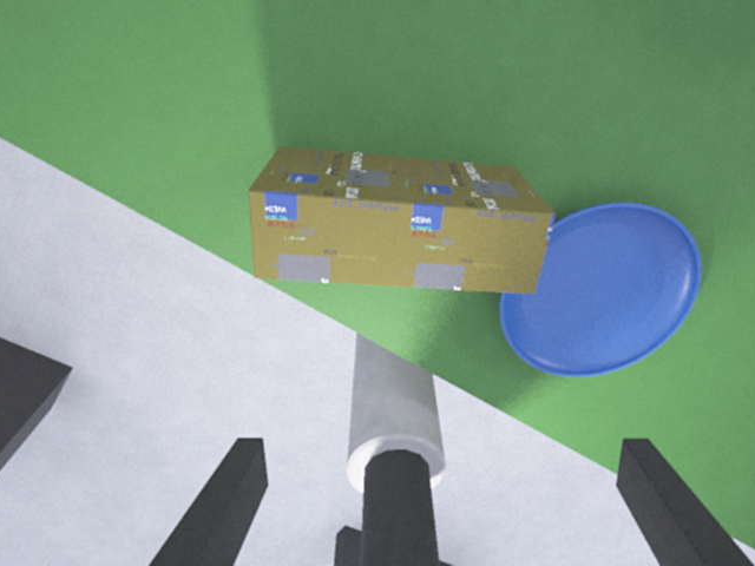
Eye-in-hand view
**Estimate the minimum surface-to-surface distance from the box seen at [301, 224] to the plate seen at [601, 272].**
~1.5 cm

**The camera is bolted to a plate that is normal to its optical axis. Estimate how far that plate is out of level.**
~30 degrees

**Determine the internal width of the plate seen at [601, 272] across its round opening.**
~14.6 cm

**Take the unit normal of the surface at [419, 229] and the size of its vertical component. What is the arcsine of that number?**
~90 degrees

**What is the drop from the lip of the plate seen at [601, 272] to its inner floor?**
~1.3 cm

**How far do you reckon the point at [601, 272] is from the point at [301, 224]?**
~23.3 cm

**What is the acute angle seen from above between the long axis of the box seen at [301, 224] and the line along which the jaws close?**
~6 degrees

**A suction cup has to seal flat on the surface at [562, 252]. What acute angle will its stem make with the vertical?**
~0 degrees

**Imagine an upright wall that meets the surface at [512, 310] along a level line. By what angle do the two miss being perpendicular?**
~26 degrees

